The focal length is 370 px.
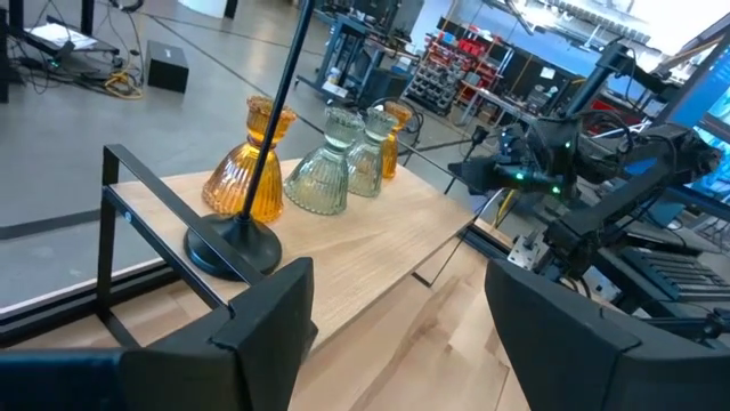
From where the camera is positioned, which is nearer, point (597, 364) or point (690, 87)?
point (597, 364)

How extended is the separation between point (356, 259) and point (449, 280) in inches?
13.69

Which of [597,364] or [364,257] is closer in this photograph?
[597,364]

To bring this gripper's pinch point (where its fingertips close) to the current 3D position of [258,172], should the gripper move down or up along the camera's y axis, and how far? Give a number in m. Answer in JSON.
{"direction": "up", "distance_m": 0.045}

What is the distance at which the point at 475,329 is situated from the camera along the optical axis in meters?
0.535

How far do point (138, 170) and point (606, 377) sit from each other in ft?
0.924

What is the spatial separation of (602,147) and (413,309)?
372 millimetres

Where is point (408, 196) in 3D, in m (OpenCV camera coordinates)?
(0.054, -0.016, 0.491)

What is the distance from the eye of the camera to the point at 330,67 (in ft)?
11.836

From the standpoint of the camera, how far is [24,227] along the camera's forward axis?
1.240 meters

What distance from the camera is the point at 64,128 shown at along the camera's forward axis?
65.94 inches

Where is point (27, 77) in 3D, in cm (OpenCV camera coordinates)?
(-172.2, -66.7, 185.2)

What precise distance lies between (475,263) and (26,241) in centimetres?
142.6

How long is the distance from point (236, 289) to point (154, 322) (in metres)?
0.168

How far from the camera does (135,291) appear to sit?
357mm

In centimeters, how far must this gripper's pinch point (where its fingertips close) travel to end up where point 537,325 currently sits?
4.1

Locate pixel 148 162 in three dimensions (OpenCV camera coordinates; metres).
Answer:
(-1.024, -0.215, 1.713)

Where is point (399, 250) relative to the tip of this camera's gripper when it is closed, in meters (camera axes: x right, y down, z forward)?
(0.022, 0.023, 0.263)

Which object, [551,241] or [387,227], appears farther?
[551,241]

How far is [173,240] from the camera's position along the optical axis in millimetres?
254

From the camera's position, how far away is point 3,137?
150.0 cm

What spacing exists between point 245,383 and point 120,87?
8.491 ft

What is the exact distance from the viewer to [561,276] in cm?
75.7

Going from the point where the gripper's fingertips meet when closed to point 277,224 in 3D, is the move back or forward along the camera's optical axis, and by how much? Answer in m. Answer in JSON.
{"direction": "forward", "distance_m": 0.216}

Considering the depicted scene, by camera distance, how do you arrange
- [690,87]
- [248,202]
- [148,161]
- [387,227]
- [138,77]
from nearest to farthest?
1. [248,202]
2. [387,227]
3. [690,87]
4. [148,161]
5. [138,77]

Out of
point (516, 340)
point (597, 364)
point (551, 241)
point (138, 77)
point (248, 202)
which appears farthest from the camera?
point (138, 77)

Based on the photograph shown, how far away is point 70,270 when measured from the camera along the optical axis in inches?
46.97
